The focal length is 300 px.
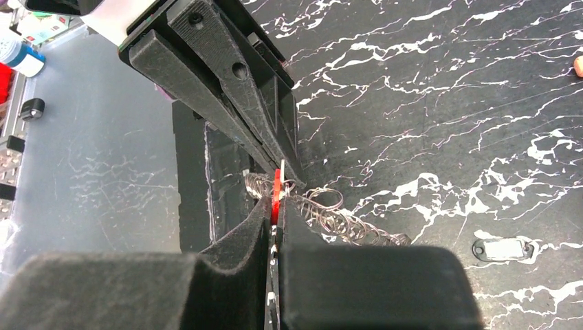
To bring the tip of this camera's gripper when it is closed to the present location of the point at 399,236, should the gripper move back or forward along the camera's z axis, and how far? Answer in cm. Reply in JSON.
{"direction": "forward", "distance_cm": 17.7}

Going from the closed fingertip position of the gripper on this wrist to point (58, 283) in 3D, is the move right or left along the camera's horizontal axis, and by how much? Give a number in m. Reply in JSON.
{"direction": "left", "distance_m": 0.017}

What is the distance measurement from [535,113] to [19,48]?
0.962 m

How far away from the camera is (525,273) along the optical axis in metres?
0.280

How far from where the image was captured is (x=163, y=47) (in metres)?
0.155

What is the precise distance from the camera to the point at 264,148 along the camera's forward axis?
0.606ft

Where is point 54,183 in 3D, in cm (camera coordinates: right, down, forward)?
(-44.6, 2.8, 55.4)

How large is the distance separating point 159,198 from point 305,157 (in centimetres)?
23.5

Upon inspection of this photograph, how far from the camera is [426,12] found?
0.408m

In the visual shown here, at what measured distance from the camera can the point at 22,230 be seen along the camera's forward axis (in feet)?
1.772

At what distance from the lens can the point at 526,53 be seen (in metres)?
0.346

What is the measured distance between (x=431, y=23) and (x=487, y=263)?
1.016 ft

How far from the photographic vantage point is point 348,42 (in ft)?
1.425

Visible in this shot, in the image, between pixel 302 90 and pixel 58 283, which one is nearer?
pixel 58 283

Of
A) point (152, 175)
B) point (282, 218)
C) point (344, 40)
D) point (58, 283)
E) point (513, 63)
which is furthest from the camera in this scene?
point (152, 175)

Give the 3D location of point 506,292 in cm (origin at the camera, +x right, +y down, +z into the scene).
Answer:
(20.4, 11.8, 28.0)

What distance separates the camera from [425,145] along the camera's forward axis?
0.350m

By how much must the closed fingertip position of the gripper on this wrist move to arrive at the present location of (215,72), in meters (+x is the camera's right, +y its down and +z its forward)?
(-0.035, -0.071, 0.017)

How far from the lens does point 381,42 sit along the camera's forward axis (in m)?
0.416

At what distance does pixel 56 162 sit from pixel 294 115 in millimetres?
579

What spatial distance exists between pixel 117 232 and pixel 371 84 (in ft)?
1.437

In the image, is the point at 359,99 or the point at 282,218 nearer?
the point at 282,218

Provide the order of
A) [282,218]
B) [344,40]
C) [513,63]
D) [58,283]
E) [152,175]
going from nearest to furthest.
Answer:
[58,283], [282,218], [513,63], [344,40], [152,175]

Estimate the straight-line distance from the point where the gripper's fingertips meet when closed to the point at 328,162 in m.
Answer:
0.241

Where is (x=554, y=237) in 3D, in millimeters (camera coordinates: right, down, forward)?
(251, 66, 281)

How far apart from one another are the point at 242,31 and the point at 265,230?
5.80 inches

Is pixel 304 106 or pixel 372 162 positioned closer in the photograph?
pixel 372 162
